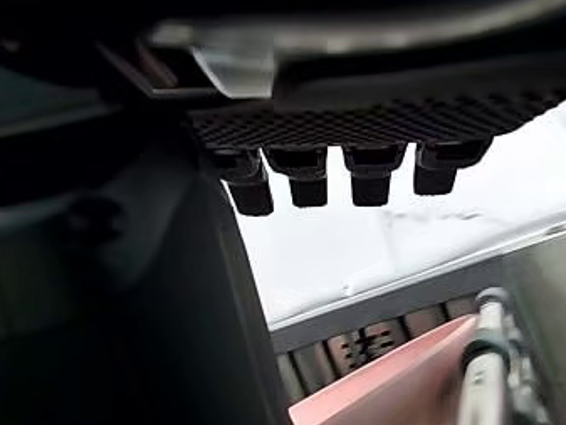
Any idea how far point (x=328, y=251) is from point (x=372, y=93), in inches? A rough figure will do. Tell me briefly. Measured point to point, point (x=328, y=251) and point (x=372, y=93) are 15in apart.
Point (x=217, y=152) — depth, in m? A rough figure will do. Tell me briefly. Measured from the camera, point (x=217, y=152) is 0.09m away.
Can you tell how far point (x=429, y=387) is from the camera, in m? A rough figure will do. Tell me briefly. Measured from the camera, point (x=429, y=387) is 0.12m away.
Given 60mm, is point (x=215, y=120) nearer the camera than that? Nope
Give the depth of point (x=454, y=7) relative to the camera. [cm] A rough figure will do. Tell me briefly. Point (x=454, y=7) lies at roughly 6cm from the camera.
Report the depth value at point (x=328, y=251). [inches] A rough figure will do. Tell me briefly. Relative to the camera, point (x=328, y=251) sits at a depth of 18in.
